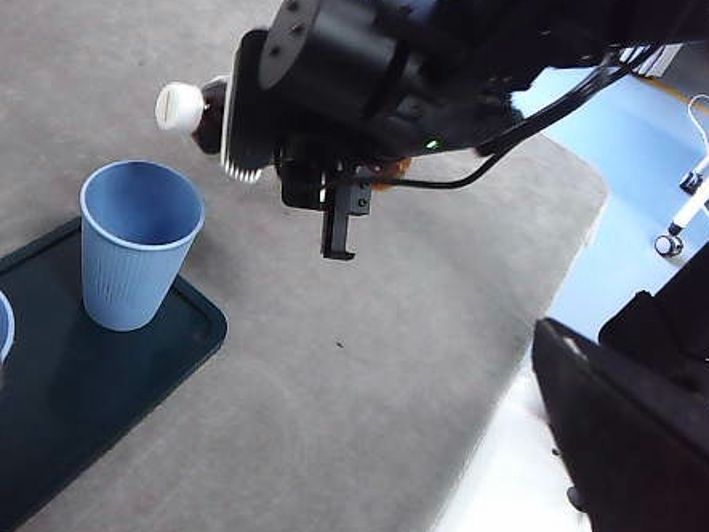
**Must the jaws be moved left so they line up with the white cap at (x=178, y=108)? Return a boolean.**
True

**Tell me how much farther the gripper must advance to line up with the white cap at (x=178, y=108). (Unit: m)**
About 0.324 m along the axis.

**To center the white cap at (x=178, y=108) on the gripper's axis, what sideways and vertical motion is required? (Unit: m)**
You'd move 0.056 m left and 0.049 m down.

